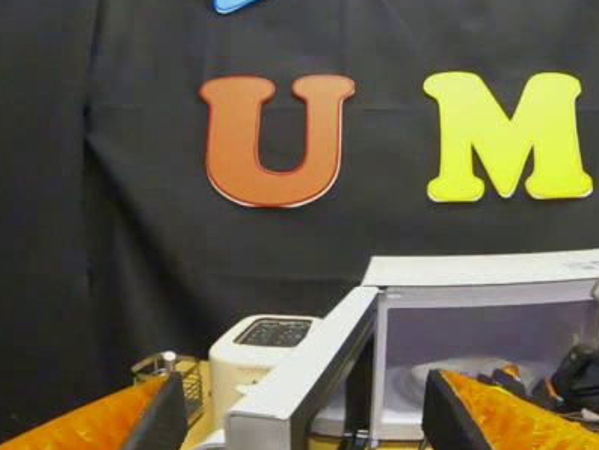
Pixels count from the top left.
<question>how far away is the white toaster @ column 260, row 354 from the camera in this shot</question>
<answer>19.2 inches</answer>
<question>Give the depth of pixel column 343, row 80 relative to the camera.</question>
<answer>35.2 inches</answer>
<question>How far away from the viewer does pixel column 466, row 11 sit?</question>
<answer>33.8 inches</answer>
<question>Measure pixel column 466, row 191 to the white toaster @ column 260, row 354, straight line.</question>
<answer>22.1 inches</answer>
